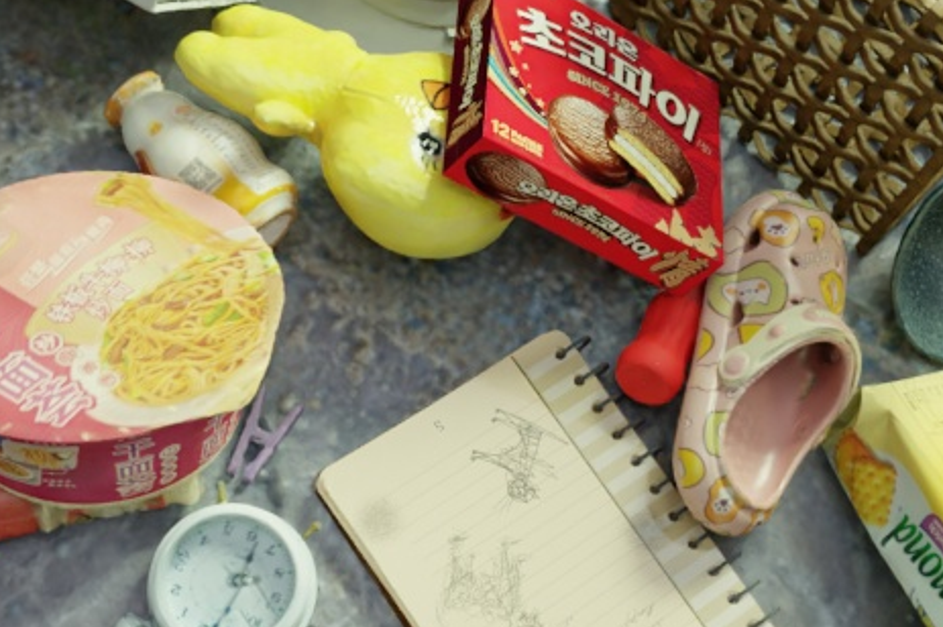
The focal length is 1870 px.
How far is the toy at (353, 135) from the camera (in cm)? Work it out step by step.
Edges: (226, 8), (493, 242)
Real size across the view ≈ 18.7 cm
Size in pixels = √((493 − 226)² + (242 − 8)²) = 355 px
Depth = focal length × real size / size in pixels = 1870 × 18.7 / 355 = 98.5 cm
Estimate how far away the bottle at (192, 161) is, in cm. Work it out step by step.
Edges: (107, 100), (295, 215)
Real size across the view ≈ 11.6 cm
Size in pixels = √((295 − 107)² + (215 − 100)²) = 220 px
Depth = focal length × real size / size in pixels = 1870 × 11.6 / 220 = 98.6 cm
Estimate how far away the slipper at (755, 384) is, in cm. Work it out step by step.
Edges: (798, 195), (726, 537)
Real size across the view ≈ 18.5 cm
Size in pixels = √((798 − 726)² + (537 − 195)²) = 349 px
Depth = focal length × real size / size in pixels = 1870 × 18.5 / 349 = 99.1 cm
